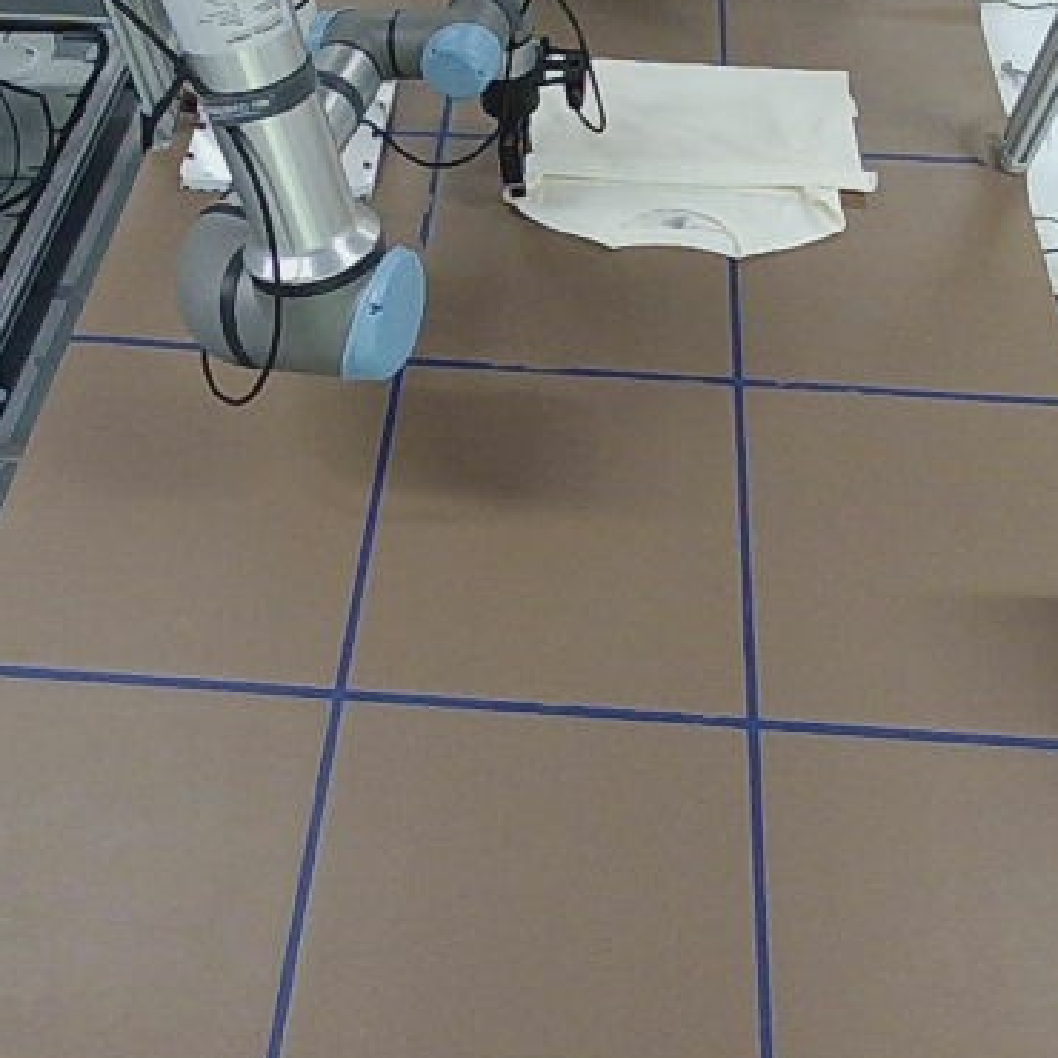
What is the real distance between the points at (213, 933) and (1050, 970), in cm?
71.0
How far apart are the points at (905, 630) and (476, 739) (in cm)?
44.2
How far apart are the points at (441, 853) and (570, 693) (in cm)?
18.6
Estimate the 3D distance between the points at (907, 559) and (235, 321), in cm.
72.0
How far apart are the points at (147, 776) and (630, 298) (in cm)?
74.8
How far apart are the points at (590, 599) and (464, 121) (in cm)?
75.0
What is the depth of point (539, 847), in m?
0.943
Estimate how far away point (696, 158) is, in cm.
144.9
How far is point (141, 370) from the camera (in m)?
1.244
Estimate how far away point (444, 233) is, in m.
1.373
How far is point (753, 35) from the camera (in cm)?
162.6
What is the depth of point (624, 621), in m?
1.064
